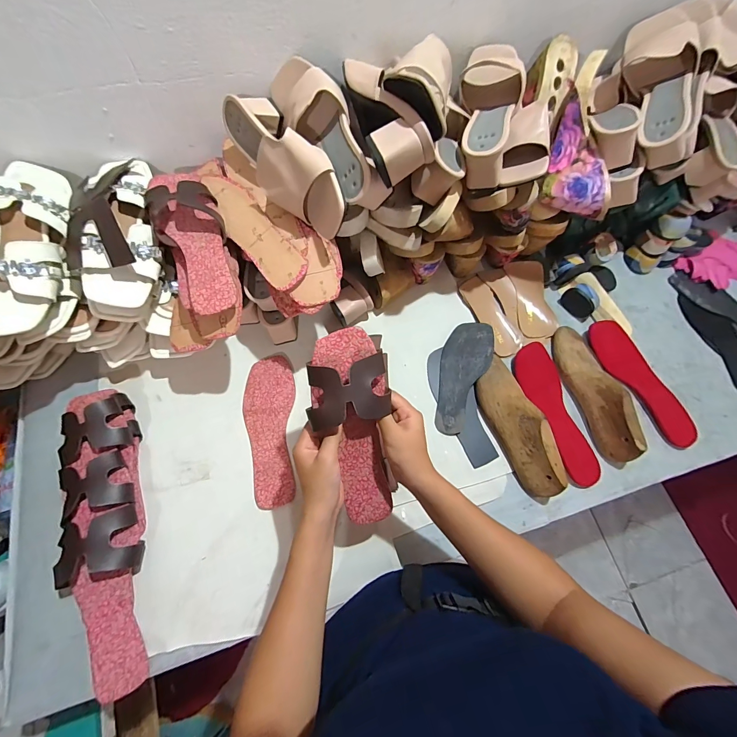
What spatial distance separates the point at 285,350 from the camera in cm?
64.1

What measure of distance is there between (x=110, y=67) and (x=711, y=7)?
2.899ft

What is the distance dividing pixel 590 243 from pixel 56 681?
1071 millimetres

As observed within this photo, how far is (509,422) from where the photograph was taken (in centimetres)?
54.5

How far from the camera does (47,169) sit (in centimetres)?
49.9

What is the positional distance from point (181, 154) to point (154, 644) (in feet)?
2.330

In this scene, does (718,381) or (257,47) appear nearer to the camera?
(257,47)

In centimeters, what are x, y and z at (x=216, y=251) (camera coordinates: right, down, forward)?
(-20.9, -16.1, 46.7)

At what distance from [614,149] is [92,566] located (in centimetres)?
91.4

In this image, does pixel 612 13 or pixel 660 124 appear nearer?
pixel 660 124

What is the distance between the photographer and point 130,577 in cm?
47.1

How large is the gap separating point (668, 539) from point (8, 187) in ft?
6.633

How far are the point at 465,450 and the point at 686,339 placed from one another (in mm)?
519

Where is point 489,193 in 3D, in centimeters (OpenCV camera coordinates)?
(17.6, -25.4, 49.1)

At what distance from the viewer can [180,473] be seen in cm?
53.1

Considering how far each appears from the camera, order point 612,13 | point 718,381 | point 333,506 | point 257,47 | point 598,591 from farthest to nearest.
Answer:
point 598,591 > point 718,381 > point 612,13 > point 257,47 > point 333,506

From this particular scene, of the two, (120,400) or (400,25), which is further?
(120,400)

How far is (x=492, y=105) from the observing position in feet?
1.598

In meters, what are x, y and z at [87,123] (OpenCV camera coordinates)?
(-0.393, -0.343, 0.473)

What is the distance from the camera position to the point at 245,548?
49.7cm

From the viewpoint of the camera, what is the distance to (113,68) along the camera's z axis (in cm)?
43.1

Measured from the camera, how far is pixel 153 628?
455 mm

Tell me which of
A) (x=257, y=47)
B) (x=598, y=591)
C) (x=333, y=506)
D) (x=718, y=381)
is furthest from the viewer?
(x=598, y=591)
